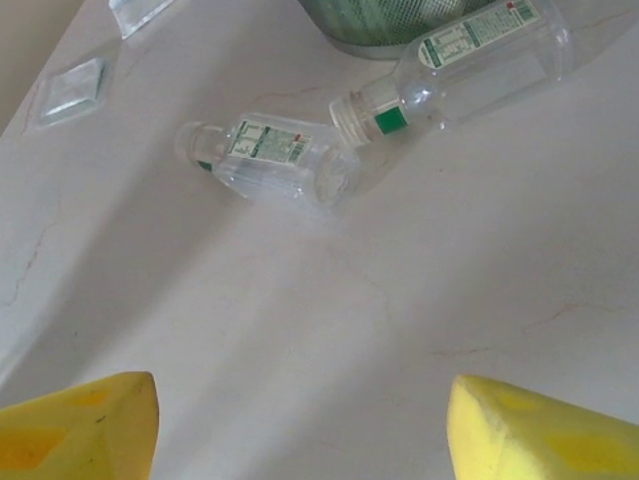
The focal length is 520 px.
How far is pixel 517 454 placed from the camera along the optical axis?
0.070 m

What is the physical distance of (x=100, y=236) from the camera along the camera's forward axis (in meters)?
0.498

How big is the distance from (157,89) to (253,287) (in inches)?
11.41

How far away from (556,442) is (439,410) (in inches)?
9.95

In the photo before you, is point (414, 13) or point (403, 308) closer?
point (403, 308)

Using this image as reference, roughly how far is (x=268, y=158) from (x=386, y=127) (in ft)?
0.292

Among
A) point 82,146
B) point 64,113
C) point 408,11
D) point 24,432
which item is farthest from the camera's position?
point 64,113

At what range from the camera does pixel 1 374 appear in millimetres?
475

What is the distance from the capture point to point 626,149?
0.330 meters

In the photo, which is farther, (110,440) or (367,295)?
(367,295)

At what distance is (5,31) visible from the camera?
2.282ft

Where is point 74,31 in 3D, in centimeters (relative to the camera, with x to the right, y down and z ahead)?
(-34.6, -29.6, 70.5)

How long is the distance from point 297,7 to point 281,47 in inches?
2.07

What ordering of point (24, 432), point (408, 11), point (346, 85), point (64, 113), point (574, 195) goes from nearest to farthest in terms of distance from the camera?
point (24, 432)
point (574, 195)
point (408, 11)
point (346, 85)
point (64, 113)

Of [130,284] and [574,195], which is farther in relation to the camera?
[130,284]

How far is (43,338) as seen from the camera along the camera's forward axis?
473 mm

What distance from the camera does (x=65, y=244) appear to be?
1.690 feet

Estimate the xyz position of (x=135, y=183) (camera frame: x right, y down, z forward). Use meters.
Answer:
(-0.183, -0.056, 0.509)

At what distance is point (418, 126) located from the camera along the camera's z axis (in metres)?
0.400

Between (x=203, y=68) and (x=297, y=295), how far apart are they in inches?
11.68

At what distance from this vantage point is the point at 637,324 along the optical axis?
0.950 ft

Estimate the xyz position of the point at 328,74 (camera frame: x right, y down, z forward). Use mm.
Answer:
(8, -149, 464)
